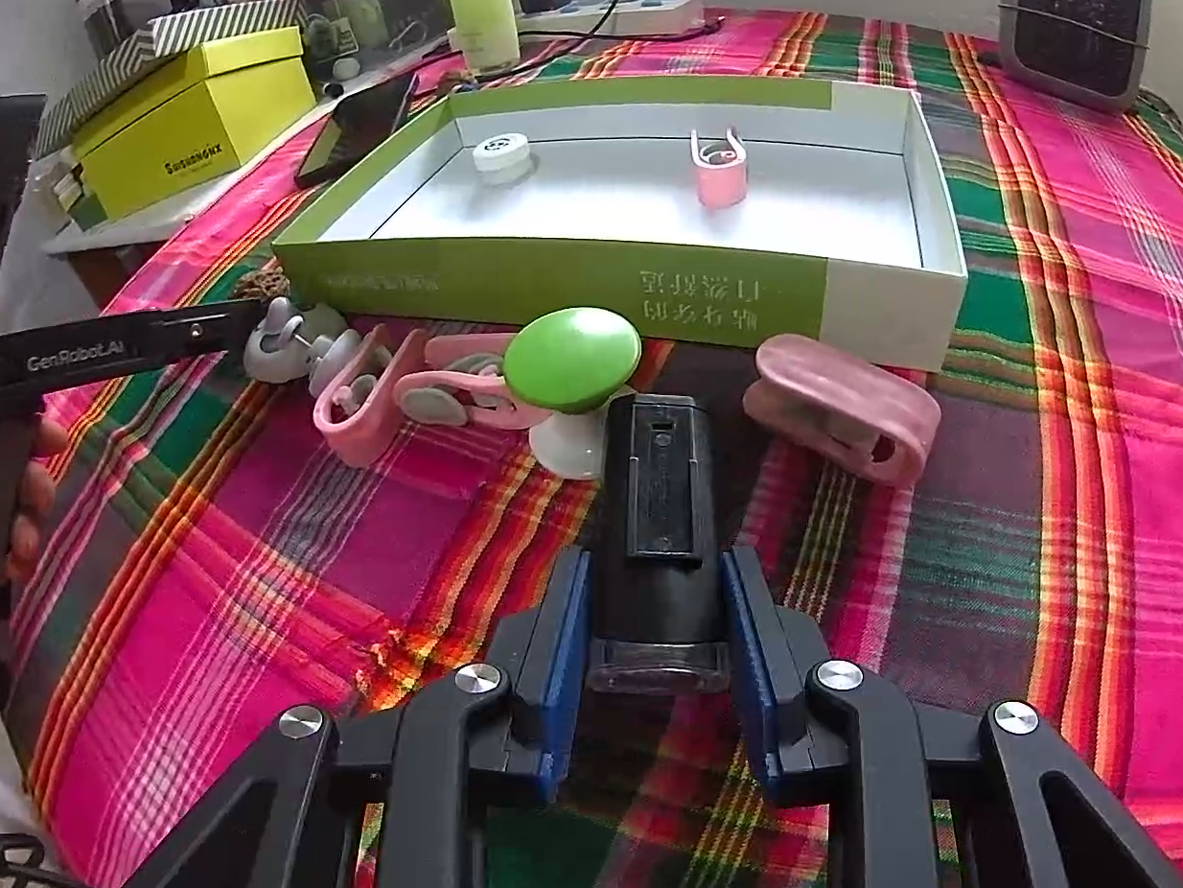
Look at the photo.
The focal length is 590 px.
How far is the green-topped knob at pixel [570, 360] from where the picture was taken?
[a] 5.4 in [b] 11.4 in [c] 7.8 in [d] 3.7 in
a

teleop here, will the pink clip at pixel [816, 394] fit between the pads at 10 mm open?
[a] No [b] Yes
a

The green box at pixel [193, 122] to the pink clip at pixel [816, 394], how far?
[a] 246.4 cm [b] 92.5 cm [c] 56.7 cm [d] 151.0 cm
c

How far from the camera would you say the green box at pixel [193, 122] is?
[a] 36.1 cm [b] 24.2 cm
a

